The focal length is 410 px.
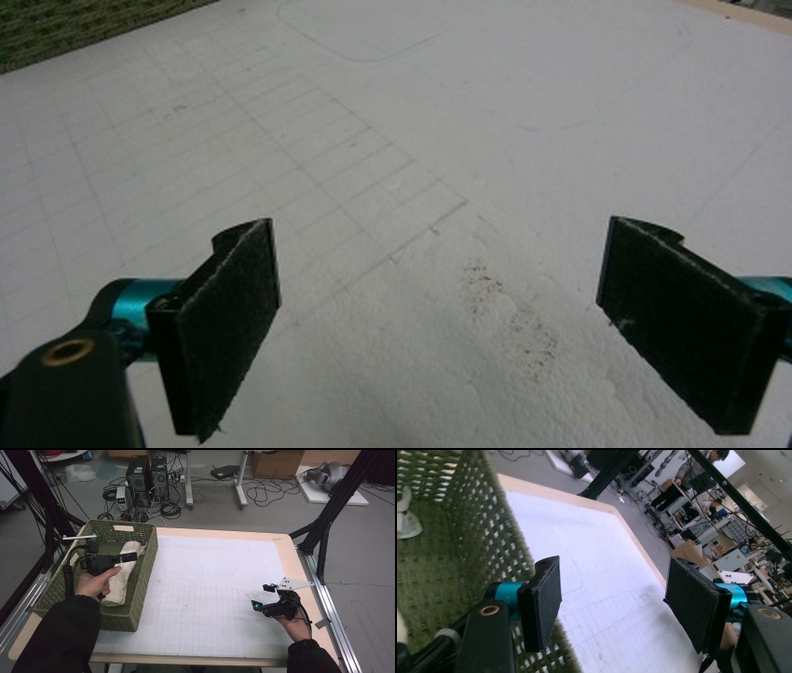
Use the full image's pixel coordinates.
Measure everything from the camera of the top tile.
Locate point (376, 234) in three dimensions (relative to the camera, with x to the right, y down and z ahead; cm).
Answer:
(-0.9, 0.5, 18.6)

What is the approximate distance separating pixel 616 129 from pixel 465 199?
0.098 m

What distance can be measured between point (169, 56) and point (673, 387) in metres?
0.365

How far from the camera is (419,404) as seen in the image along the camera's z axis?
138mm

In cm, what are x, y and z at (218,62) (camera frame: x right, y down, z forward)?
(-13.2, -11.9, 29.9)

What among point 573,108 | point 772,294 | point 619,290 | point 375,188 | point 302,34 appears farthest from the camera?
point 302,34

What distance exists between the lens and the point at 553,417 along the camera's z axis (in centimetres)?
13.2

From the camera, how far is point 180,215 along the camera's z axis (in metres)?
0.203

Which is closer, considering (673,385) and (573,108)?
(673,385)

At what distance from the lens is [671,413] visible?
5.13 inches

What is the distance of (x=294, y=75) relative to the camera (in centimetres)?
28.0

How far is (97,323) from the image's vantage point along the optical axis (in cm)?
6.8

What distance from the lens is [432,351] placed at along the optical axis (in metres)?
0.149

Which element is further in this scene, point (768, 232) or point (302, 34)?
point (302, 34)

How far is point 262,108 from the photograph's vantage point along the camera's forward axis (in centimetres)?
25.7

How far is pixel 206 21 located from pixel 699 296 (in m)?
0.400

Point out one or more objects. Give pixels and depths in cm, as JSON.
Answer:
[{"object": "mat", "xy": [64, 23], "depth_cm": 31.9}]

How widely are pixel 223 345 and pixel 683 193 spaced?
20.5cm
